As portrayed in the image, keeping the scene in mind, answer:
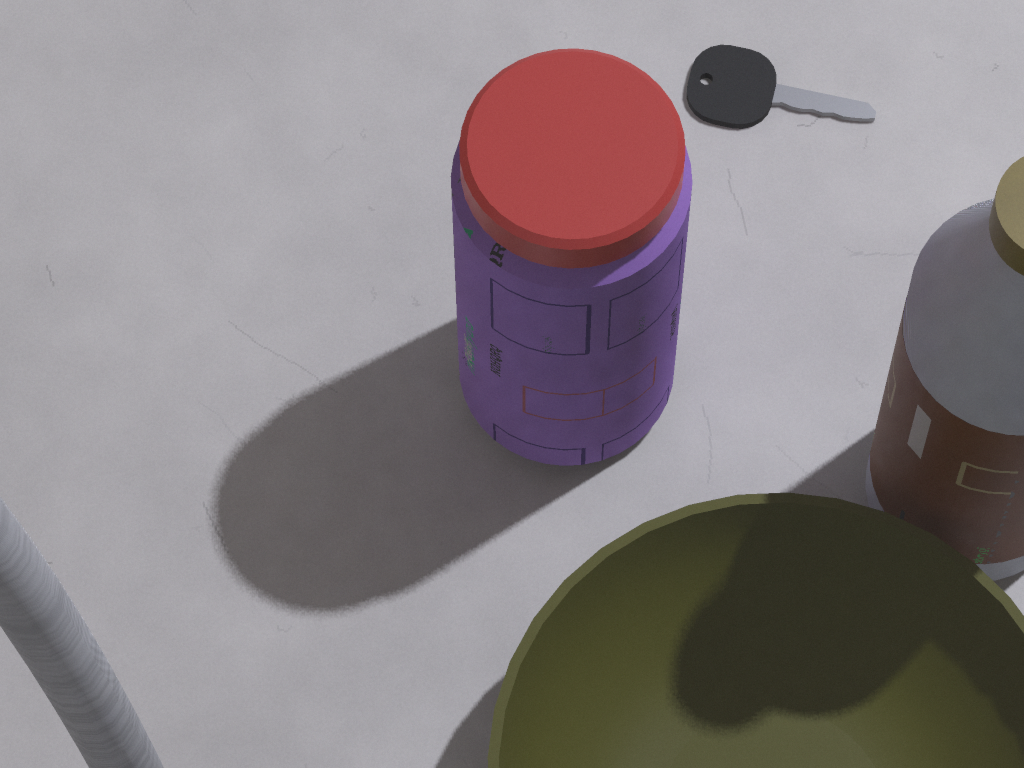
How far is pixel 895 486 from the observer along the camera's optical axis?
3.190ft

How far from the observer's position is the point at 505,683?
3.082 feet

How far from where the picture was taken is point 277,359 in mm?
1030

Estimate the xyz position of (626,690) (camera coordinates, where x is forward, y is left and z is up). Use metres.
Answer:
(0.976, -0.032, -0.086)

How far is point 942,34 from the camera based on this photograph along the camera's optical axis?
1.073 m

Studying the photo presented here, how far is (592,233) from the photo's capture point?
883 millimetres

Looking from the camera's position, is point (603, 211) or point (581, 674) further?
point (581, 674)

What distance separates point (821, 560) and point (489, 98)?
0.562 feet

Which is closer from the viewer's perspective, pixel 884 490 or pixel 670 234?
pixel 670 234

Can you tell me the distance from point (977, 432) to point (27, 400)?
0.951 ft

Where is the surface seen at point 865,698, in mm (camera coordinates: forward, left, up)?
(982, -100, -89)

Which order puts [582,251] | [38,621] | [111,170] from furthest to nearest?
[111,170] → [582,251] → [38,621]

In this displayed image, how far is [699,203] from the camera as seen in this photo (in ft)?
3.446

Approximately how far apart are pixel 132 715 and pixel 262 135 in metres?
0.369

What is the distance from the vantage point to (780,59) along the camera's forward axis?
107.0cm

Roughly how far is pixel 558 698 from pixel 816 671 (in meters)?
0.077

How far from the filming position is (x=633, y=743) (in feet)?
3.203
